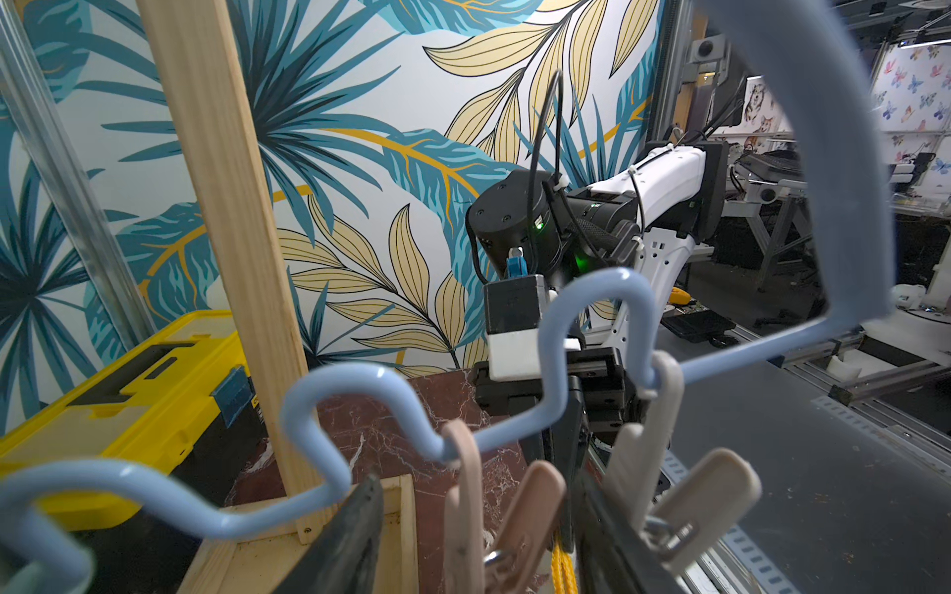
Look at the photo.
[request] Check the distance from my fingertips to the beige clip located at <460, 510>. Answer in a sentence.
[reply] The beige clip located at <460, 510> lies roughly 25 mm from the fingertips.
